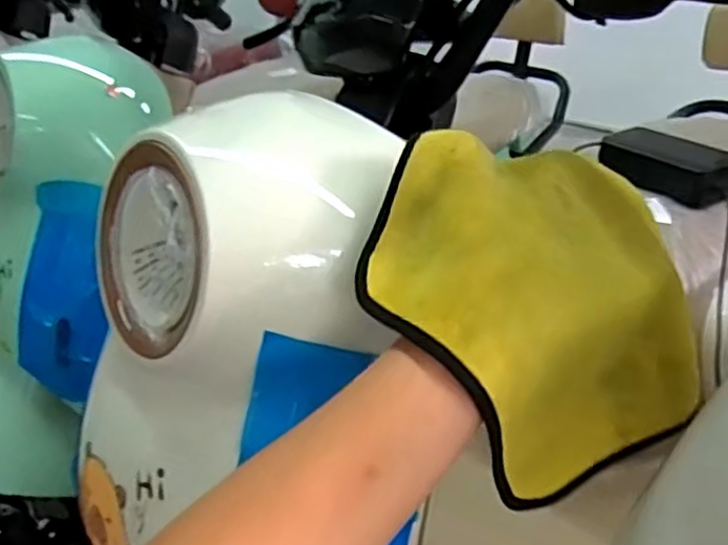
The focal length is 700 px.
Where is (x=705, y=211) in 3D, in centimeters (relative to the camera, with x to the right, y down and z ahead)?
(44.2, -7.8, 91.4)

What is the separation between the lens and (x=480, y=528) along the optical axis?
2.938 feet

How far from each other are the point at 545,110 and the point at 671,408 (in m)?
1.13

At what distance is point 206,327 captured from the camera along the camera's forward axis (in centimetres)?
46.9

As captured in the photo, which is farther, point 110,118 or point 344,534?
point 110,118

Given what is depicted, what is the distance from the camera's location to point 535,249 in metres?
0.40

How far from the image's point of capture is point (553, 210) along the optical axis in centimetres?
43.7

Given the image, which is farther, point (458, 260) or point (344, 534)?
point (458, 260)

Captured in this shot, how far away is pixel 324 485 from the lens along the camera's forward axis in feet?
1.11

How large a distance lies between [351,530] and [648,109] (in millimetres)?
2089

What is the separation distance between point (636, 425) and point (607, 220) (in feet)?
0.48

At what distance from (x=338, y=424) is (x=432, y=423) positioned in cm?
4.8

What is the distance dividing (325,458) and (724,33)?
1.21m

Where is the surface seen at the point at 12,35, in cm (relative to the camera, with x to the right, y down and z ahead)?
(-63.7, -42.9, 125.7)

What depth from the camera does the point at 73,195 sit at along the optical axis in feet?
2.76

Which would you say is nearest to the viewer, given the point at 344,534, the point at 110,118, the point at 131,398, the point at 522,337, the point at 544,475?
the point at 344,534

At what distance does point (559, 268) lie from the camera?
1.334 ft

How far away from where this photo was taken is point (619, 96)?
2.14 m

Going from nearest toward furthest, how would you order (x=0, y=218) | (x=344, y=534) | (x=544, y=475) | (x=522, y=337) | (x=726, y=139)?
(x=344, y=534), (x=522, y=337), (x=544, y=475), (x=0, y=218), (x=726, y=139)

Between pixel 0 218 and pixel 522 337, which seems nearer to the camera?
pixel 522 337

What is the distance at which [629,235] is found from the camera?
0.47 meters

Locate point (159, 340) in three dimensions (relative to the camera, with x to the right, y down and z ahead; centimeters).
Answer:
(-14.5, 4.9, 49.3)

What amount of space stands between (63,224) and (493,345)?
2.144ft
